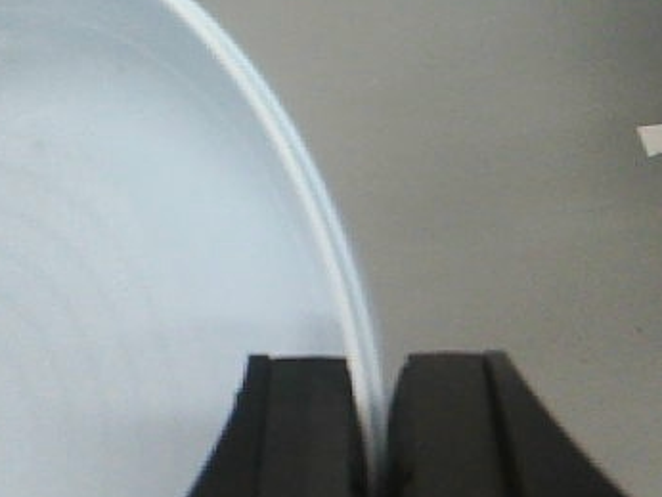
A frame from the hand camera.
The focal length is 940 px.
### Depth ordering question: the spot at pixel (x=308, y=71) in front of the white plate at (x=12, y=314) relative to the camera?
no

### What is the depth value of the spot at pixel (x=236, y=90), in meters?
0.140 m

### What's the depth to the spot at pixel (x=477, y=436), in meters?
0.099 m

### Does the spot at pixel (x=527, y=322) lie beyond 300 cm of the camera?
no

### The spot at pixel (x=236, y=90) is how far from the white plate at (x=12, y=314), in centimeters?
6.7 cm

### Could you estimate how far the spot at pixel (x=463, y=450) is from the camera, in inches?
3.9 in

